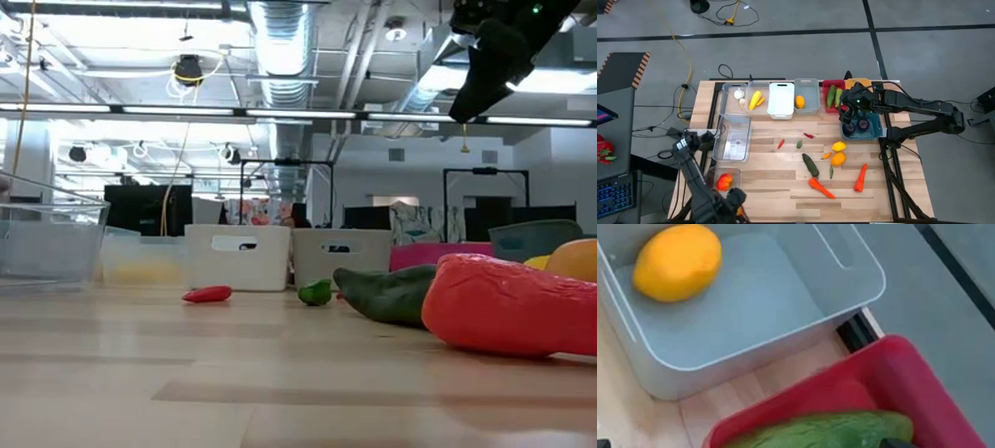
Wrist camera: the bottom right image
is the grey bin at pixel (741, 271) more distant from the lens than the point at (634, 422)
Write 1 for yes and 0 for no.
1
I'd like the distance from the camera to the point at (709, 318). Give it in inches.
14.9 in.
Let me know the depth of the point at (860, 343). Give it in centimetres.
41.2 cm.
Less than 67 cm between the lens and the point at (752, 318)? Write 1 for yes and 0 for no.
1
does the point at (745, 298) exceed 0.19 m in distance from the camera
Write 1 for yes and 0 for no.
1
